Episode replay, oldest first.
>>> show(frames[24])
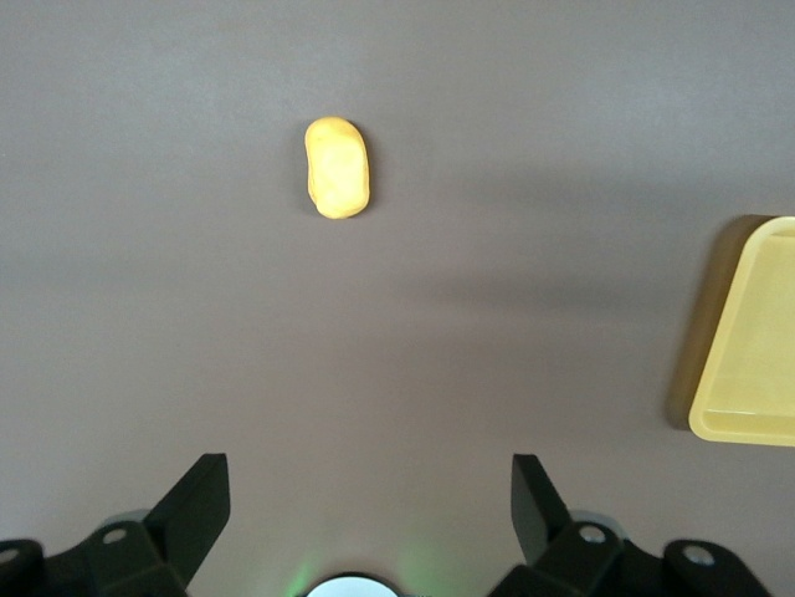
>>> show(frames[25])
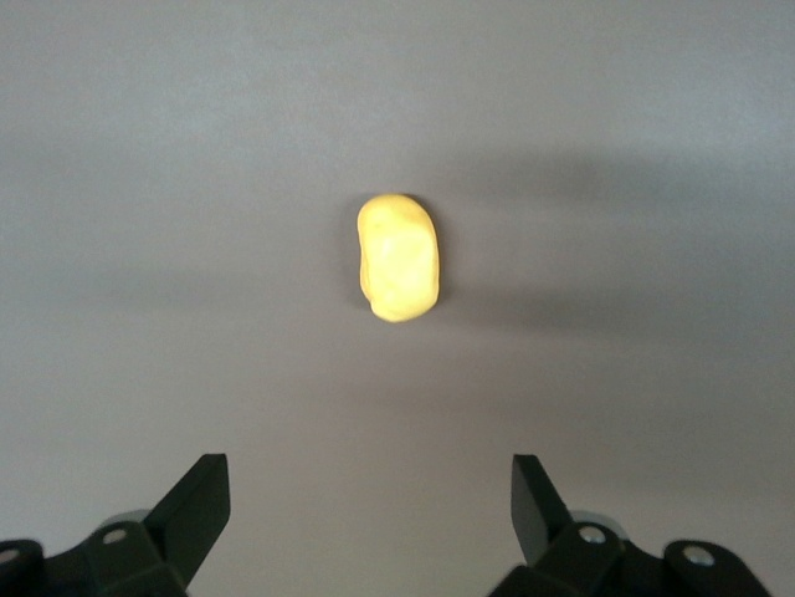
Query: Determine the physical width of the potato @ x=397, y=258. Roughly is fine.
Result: 54 millimeters
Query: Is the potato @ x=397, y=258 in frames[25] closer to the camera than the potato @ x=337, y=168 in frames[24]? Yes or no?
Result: yes
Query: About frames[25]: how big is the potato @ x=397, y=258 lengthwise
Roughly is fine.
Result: 88 millimeters
